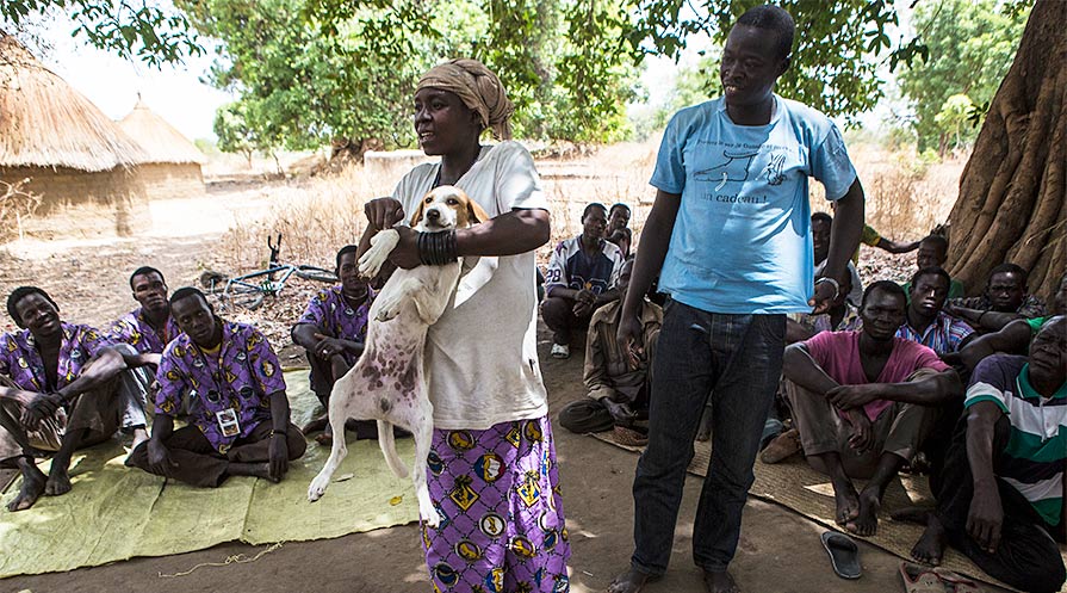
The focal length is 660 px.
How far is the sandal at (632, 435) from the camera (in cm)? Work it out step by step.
Endpoints: (612, 434), (648, 441)
Real span ≈ 22.1 cm
Span in the image = √((648 - 612)² + (441 - 434)²) = 37 px
Depth = focal length × real span / span in the image = 660 × 22.1 / 37 = 394.2 cm
